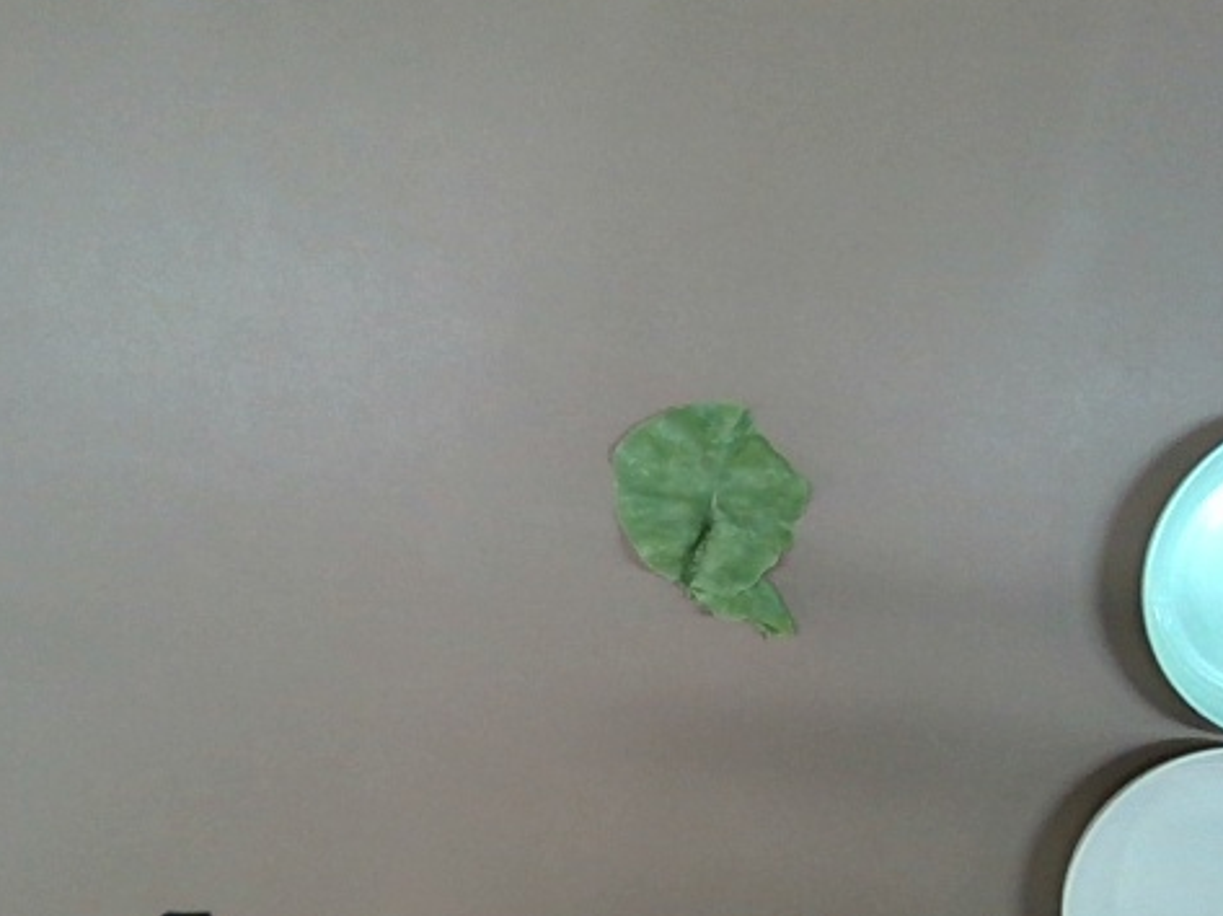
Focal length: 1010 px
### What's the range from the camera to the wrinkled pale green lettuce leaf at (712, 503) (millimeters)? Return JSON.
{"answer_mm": 577}

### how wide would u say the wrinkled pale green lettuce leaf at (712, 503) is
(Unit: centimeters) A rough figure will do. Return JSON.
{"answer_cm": 10}

